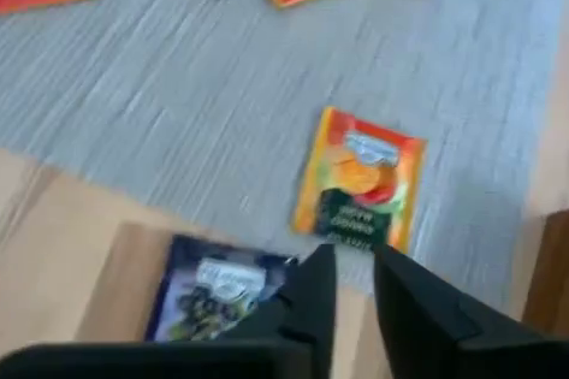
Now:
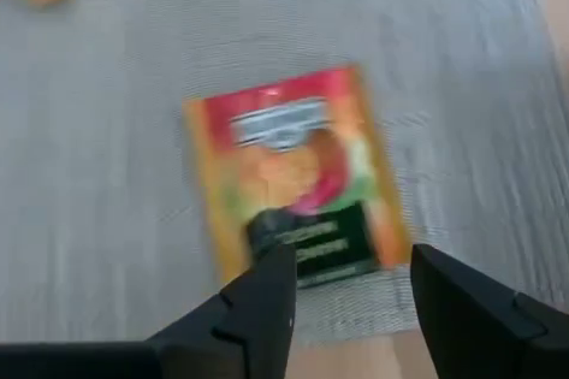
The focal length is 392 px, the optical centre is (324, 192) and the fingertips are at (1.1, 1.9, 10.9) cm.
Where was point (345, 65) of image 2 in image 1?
[418, 139]
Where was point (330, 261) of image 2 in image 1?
[360, 236]
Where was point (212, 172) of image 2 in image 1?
[320, 152]
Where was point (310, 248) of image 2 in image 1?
[354, 222]
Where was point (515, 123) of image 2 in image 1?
[487, 223]
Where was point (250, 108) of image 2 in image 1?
[358, 131]
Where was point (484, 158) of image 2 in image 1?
[462, 230]
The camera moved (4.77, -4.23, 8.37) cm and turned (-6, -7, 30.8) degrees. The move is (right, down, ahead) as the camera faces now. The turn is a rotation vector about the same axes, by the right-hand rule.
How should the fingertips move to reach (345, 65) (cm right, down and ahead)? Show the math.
Match in image 1: (418, 139)
Lens distortion: small
Without the rotation = (418, 139) rotated by (6, 7, -30.8) degrees = (417, 39)
Shift in x = 417 − 345 = 72 px
Pixels from centre = 417 − 324 = 93 px
Depth = (focal length × move right − pixels from centre × move ahead) ÷ shift = (392 × 4.77 − 93 × 8.37) ÷ 72 = (1869.84 − 778.41) ÷ 72 = 1091.43 ÷ 72 = 15.2 cm
Right of the camera = (x − centre x) × depth ÷ focal length = (345 − 324) × 15.2 ÷ 392 = 0.8 cm
Down from the camera = (y − centre y) × depth ÷ focal length = (65 − 192) × 15.2 ÷ 392 = -4.9 cm
Offset = (right, down, depth) − fingertips = (0.8, -4.9, 15.2) − (1.1, 1.9, 10.9) = (-0.3, -6.8, 4.3) cm
If I closed now, would that point be between the fingertips? no
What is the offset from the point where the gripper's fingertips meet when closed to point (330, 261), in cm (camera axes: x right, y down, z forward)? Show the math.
Match in image 1: (360, 236)
Lens distortion: small
Without the rotation = (360, 236) rotated by (6, 7, -30.8) degrees = (414, 159)
Shift in y = 159 − 261 = -102 px
Pixels from centre = 159 − 192 = -33 px
Depth = (focal length × move down − pixels from centre × move ahead) ÷ shift = (392 × (-4.23) − (-33) × 8.37) ÷ (-102) = (-1658.16 − (-276.21)) ÷ (-102) = -1381.95 ÷ (-102) = 13.5 cm
Right of the camera = (x − centre x) × depth ÷ focal length = (330 − 324) × 13.5 ÷ 392 = 0.2 cm
Down from the camera = (y − centre y) × depth ÷ focal length = (261 − 192) × 13.5 ÷ 392 = 2.4 cm
Offset = (right, down, depth) − fingertips = (0.2, 2.4, 13.5) − (1.1, 1.9, 10.9) = (-0.9, 0.5, 2.6) cm
If I closed now, would that point be between the fingertips? no
